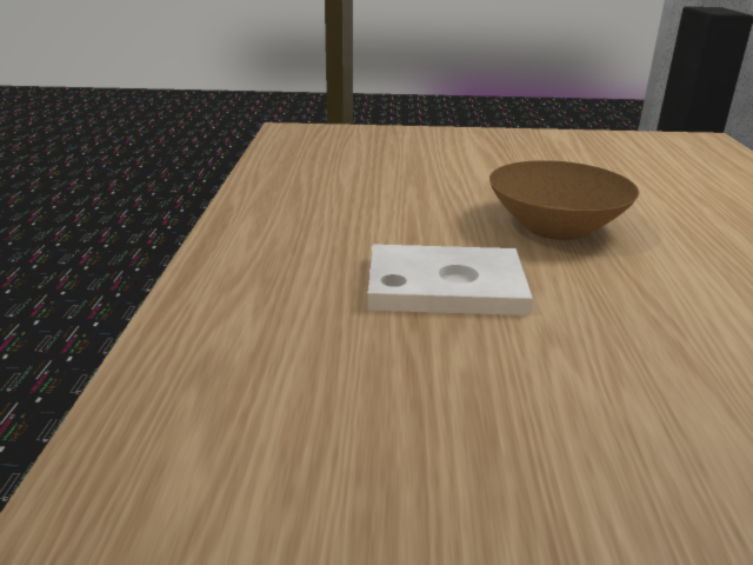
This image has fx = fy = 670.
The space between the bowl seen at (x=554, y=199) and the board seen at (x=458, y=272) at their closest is 45 millimetres.
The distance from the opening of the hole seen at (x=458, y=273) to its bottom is 10 millimetres.
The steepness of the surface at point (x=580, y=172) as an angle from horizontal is 59°.
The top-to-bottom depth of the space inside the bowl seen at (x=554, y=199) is 42 millimetres.
